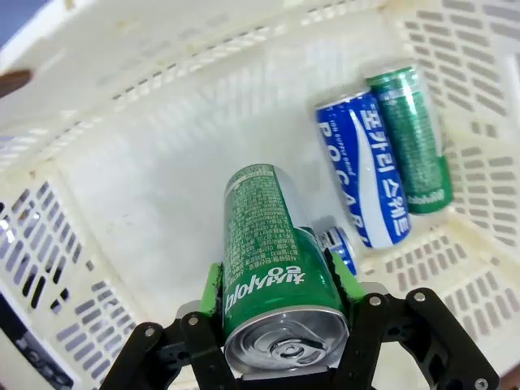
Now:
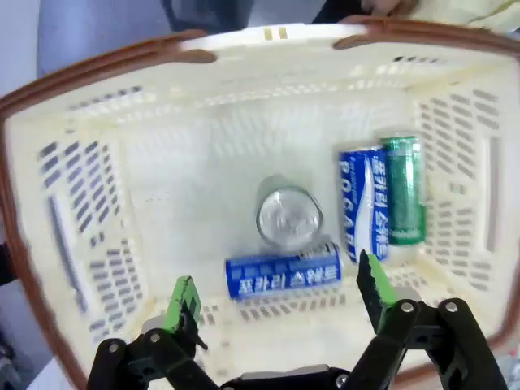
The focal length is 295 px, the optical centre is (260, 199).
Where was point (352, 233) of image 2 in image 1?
[358, 213]
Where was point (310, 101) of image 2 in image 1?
[260, 55]
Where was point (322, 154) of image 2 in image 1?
[295, 119]
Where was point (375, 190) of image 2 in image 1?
[374, 152]
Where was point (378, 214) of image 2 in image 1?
[385, 182]
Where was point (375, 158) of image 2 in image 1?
[363, 107]
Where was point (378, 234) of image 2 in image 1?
[391, 208]
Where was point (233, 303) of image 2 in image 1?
hidden
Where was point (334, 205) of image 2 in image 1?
[328, 180]
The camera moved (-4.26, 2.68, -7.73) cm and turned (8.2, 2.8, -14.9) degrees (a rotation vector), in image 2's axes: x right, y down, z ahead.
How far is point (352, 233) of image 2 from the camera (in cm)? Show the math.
Same point in image 1: (358, 213)
Lens distortion: small
Corrected for the turn = (358, 213) rotated by (-8.2, -2.8, 14.9) degrees = (332, 278)
Shift in y = 278 - 233 = 45 px
Pixels from centre = 278 - 199 = 79 px
Depth = (focal length * move down - pixels from centre * move ahead) / shift = (295 * 2.68 - 79 * (-7.73)) / 45 = (790.6 - (-610.67)) / 45 = 1401.27 / 45 = 31.1 cm
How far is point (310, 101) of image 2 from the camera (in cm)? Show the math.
Same point in image 1: (260, 55)
Lens distortion: too large to triangulate
Depth by eye: about 32.6 cm
